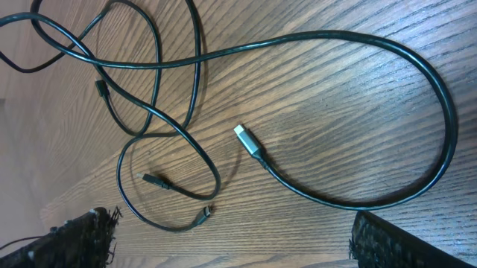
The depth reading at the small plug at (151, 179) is 293 millimeters.
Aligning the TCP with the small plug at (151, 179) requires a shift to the left.
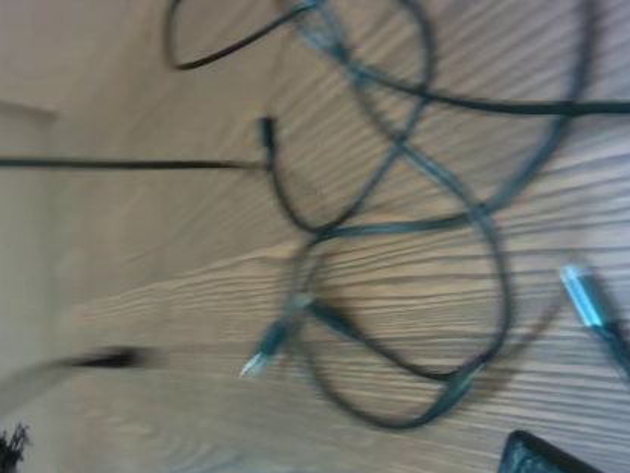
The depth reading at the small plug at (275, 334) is 380 millimeters.
